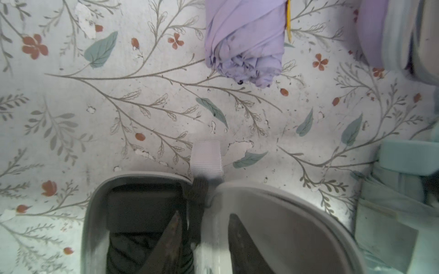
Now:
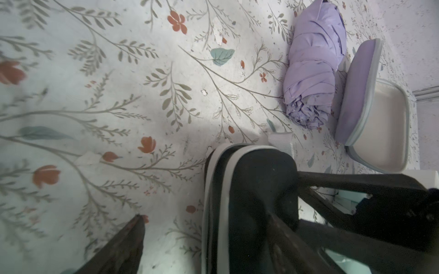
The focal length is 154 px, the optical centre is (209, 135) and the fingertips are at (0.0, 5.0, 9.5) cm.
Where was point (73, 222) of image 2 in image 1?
[15, 262]
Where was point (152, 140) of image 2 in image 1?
[52, 183]
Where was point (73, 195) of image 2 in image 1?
[8, 244]
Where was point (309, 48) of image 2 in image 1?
out of view
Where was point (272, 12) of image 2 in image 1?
out of view
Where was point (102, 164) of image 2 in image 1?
[18, 216]
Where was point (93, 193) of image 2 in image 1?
[20, 239]
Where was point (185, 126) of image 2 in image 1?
[81, 156]
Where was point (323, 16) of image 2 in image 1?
out of view
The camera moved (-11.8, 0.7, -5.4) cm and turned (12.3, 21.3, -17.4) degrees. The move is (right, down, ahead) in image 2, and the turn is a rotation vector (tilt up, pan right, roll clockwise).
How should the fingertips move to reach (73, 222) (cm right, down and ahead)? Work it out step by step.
Match in image 1: (15, 262)
Lens distortion: small
Without the rotation = (15, 262) rotated by (-12.3, -21.3, 17.4) degrees = (-704, 404)
Disparity in x = -704 − 73 = -777 px
Pixels from centre = -704 − 209 = -913 px
Depth = (focal length × move right − pixels from centre × move ahead) ÷ disparity = (154 × (-11.8) − (-913) × (-5.4)) ÷ (-777) = (-1817.2 − 4930.2) ÷ (-777) = -6747.4 ÷ (-777) = 8.7 cm
Right of the camera ≈ -7.7 cm
Down from the camera ≈ 4.6 cm
From the fingertips = (right, down, depth) − fingertips = (-7.7, 4.6, 8.7) − (0.0, 5.0, 9.5) = (-7.7, -0.4, -0.8) cm
Between the fingers? no
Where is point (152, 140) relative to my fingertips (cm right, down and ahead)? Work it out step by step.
Match in image 1: (52, 183)
Lens distortion: small
Without the rotation = (52, 183) rotated by (-12.3, -21.3, 17.4) degrees = (-213, 167)
Disparity in x = -213 − 152 = -365 px
Pixels from centre = -213 − 209 = -422 px
Depth = (focal length × move right − pixels from centre × move ahead) ÷ disparity = (154 × (-11.8) − (-422) × (-5.4)) ÷ (-365) = (-1817.2 − 2278.8) ÷ (-365) = -4096 ÷ (-365) = 11.2 cm
Right of the camera = (x − centre x) × depth ÷ focal length = (152 − 209) × 11.2 ÷ 154 = -4.1 cm
Down from the camera = (y − centre y) × depth ÷ focal length = (140 − 135) × 11.2 ÷ 154 = 0.4 cm
From the fingertips = (right, down, depth) − fingertips = (-4.1, 0.4, 11.2) − (0.0, 5.0, 9.5) = (-4.1, -4.6, 1.7) cm
Between the fingers? no
